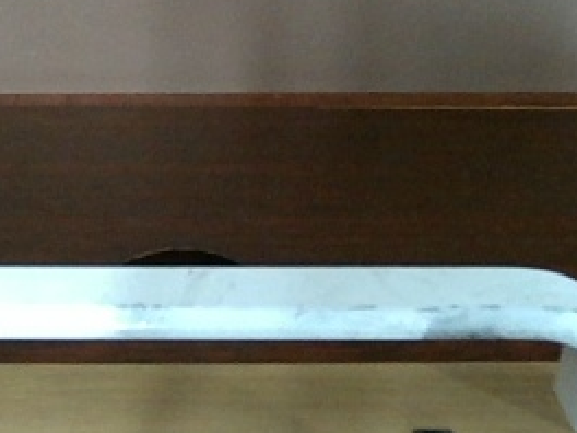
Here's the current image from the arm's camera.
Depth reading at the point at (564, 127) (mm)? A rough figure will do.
284 millimetres

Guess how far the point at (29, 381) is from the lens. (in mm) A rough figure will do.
172 millimetres

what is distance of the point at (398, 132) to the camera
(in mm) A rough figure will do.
276 millimetres

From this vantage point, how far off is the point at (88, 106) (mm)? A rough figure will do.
283 millimetres

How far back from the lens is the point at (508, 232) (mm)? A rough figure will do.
230 millimetres

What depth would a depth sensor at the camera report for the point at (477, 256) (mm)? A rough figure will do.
220 millimetres

